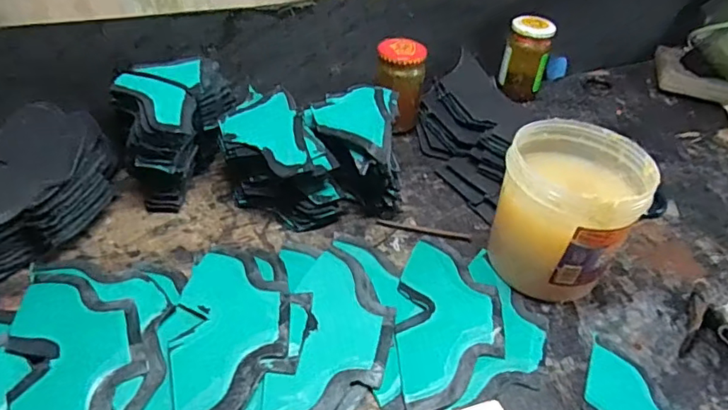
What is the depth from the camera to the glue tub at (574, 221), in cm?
50.3
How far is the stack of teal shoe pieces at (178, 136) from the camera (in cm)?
57.3
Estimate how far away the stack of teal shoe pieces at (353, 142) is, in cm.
59.0
